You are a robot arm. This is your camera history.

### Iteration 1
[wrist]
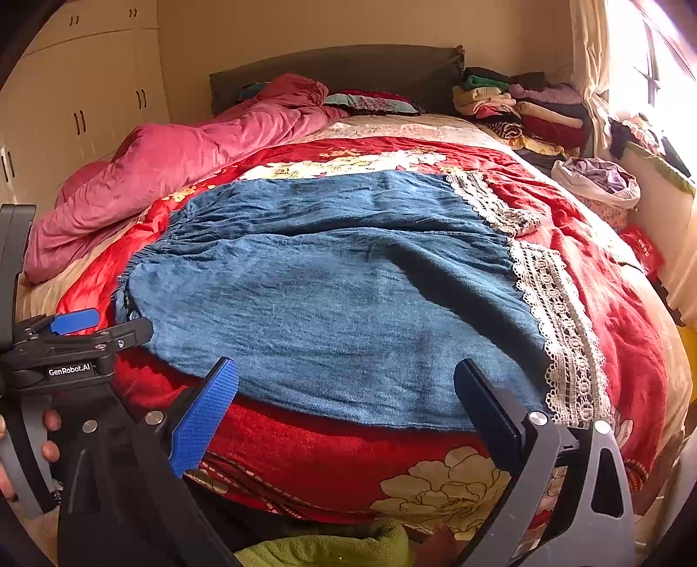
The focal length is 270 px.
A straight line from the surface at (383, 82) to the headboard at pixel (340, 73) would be 32.8 centimetres long.

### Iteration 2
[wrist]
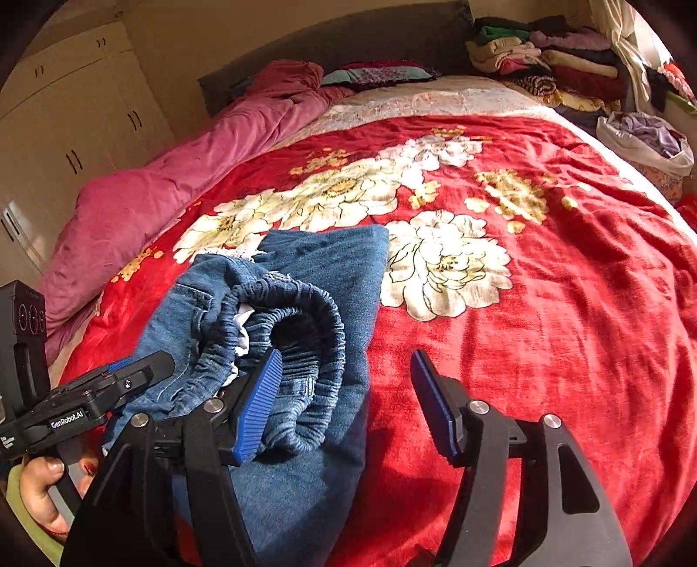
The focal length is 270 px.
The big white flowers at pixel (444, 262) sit 18.0 centimetres from the camera.
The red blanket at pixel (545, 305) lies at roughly 13.1 centimetres from the camera.
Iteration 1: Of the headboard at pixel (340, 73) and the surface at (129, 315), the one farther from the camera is the headboard at pixel (340, 73).
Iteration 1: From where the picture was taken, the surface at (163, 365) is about 19.0 centimetres away.
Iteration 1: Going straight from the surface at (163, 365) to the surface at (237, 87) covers 244.0 centimetres.
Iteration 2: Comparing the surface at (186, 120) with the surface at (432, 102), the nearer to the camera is the surface at (432, 102).
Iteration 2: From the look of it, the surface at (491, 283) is 15.7 centimetres from the camera.
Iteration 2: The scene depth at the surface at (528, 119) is 34.5 centimetres.
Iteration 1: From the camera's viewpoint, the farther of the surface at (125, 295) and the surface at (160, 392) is the surface at (125, 295).
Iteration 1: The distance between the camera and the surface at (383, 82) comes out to 153.8 centimetres.
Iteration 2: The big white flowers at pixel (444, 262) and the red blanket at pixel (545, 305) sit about 7.7 centimetres from each other.
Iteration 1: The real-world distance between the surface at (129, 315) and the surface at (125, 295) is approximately 3.3 centimetres.
